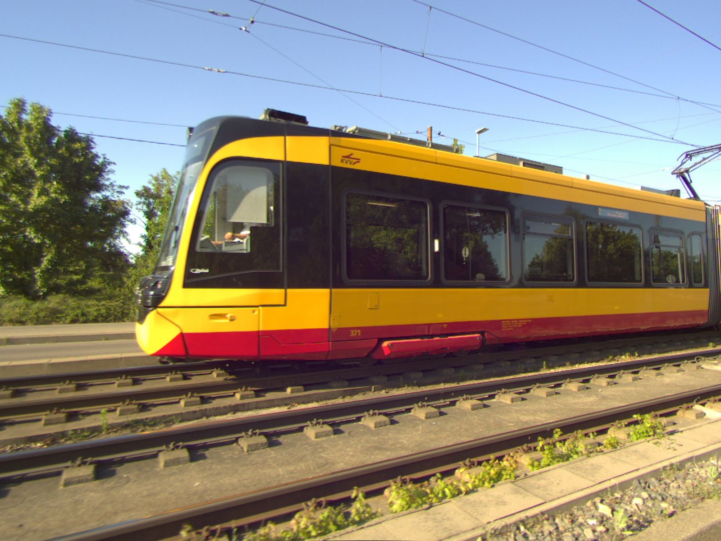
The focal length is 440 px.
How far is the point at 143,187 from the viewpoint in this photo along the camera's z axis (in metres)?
40.6

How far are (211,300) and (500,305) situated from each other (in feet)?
15.3

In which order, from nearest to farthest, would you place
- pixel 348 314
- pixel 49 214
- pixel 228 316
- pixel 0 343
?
1. pixel 228 316
2. pixel 348 314
3. pixel 0 343
4. pixel 49 214

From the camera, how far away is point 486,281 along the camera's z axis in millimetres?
7175

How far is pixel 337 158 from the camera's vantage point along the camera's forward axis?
616cm

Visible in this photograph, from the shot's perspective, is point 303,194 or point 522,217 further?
point 522,217

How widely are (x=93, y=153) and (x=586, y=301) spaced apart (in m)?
15.0

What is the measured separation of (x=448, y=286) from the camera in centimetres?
694

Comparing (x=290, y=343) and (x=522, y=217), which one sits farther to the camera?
(x=522, y=217)

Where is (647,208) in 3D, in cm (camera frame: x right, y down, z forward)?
(644, -134, 985)

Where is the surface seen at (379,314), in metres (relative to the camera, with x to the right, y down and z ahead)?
(0.27, 0.60, 6.32)

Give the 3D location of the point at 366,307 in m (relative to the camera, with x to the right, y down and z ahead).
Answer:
(0.09, 0.49, 6.19)

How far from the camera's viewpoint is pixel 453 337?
695 centimetres

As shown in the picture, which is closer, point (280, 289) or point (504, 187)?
point (280, 289)

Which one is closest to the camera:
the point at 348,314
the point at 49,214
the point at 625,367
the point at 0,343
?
the point at 348,314

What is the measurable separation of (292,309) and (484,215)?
6082mm

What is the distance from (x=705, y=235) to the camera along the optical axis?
1113 cm

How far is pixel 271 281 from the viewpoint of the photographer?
582 centimetres

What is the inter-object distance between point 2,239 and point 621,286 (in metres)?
16.5

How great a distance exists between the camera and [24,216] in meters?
12.7

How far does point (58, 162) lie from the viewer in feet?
46.8

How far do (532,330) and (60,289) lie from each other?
47.9ft

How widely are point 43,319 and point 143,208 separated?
3158 cm
